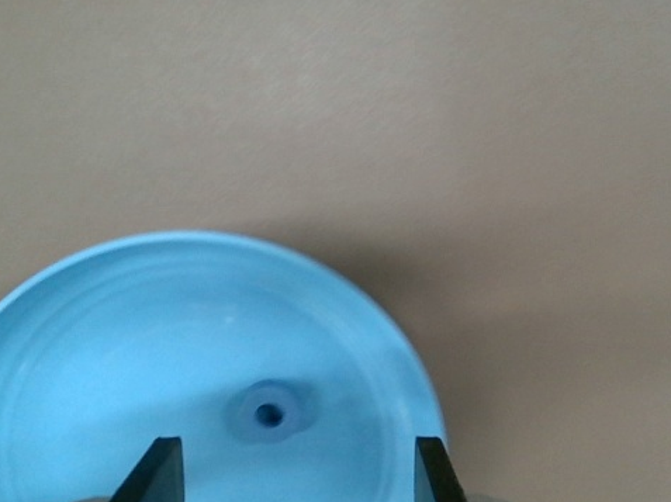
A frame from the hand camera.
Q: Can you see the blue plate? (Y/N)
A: Y
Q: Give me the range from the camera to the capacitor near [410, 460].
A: This image doesn't seem to have a capacitor in it.
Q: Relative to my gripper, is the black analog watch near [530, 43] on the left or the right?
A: This image doesn't seem to have a black analog watch in it.
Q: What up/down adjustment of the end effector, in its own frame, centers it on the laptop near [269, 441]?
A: There isn't a laptop in this view.
